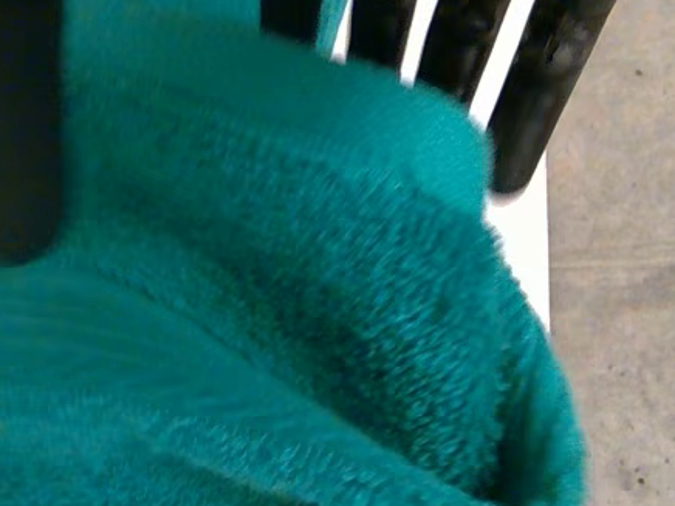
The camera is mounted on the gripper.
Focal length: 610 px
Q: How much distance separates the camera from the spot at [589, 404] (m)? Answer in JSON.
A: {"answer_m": 0.625}
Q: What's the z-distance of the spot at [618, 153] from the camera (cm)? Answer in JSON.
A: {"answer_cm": 67.5}
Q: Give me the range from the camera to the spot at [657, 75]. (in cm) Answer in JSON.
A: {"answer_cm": 67.4}
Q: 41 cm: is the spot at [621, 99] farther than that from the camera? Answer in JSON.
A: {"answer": true}
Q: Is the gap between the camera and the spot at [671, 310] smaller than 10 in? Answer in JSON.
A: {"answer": false}
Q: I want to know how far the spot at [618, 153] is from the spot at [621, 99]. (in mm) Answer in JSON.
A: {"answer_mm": 64}
